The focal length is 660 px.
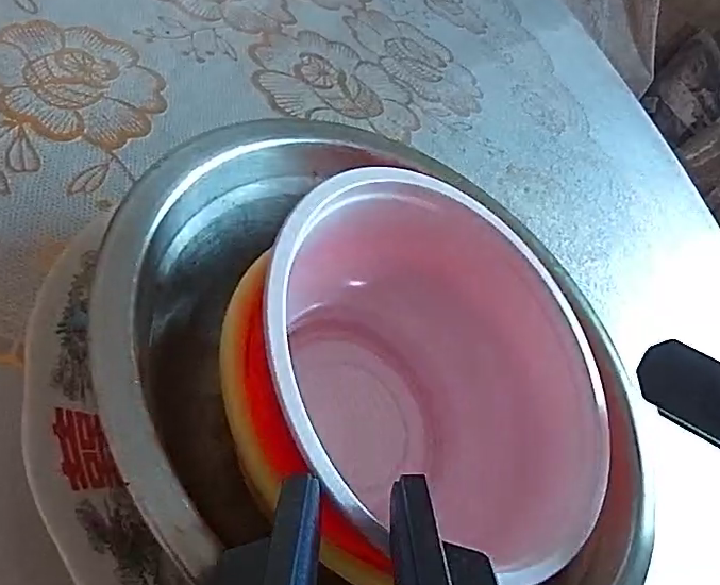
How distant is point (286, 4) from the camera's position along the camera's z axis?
401mm

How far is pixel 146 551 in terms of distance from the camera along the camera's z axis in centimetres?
13.5

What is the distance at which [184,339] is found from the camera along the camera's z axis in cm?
14.6

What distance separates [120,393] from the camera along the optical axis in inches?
4.66

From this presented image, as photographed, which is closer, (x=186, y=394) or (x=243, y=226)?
(x=186, y=394)

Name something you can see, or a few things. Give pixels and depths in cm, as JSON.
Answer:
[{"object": "steel bowl", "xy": [186, 236], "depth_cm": 15.8}, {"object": "white patterned plate", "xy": [59, 416], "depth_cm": 14.1}, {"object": "yellow bowl", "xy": [244, 364], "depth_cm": 13.0}]

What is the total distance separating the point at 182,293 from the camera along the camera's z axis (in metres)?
0.153

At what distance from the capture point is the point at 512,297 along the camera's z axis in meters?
0.200

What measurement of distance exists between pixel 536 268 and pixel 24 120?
8.00 inches

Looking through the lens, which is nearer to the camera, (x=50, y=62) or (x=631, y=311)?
(x=50, y=62)

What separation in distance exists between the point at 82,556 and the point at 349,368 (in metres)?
0.103

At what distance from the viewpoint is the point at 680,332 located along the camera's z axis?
1.412 ft

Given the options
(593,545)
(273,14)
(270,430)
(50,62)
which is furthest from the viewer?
(273,14)

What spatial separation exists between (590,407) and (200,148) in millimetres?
136

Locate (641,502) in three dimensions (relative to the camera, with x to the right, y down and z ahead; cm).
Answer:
(8.7, 6.4, 18.1)

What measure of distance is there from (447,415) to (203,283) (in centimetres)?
9.2

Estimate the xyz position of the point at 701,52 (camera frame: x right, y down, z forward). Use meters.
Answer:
(1.445, -1.029, 2.371)

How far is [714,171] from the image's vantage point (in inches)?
89.32
